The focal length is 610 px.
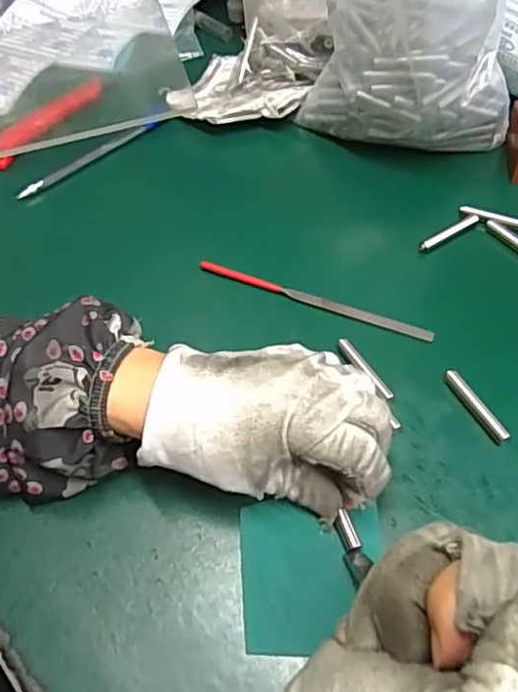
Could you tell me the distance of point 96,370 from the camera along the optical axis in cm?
28.3

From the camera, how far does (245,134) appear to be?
0.503m

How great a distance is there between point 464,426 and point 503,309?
0.102 metres

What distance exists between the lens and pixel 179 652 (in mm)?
270

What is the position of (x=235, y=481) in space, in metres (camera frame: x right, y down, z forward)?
(-0.011, 0.062, 0.278)

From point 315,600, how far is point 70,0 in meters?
0.624

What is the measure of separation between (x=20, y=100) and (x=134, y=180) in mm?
148

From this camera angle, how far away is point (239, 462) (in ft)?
0.887

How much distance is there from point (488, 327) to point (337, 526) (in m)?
0.173

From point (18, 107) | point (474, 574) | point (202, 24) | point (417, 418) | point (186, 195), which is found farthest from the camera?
point (202, 24)

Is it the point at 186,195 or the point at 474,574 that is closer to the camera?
the point at 474,574

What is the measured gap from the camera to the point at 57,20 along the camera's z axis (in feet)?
2.000

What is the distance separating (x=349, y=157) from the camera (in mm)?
480

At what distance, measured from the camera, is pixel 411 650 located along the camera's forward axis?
17.9cm

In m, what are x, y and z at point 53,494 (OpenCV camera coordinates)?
(-0.103, 0.075, 0.308)

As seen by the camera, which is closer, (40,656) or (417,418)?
(40,656)

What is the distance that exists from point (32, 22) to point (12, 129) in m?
0.191

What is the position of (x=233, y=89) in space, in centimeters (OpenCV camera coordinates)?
(-2.2, -22.6, 53.3)

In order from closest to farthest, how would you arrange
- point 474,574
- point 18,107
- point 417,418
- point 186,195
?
point 474,574 → point 417,418 → point 186,195 → point 18,107

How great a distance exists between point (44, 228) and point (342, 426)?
1.044 ft

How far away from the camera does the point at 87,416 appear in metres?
0.279

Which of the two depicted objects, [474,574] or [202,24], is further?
[202,24]

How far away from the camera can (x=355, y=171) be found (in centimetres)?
47.5
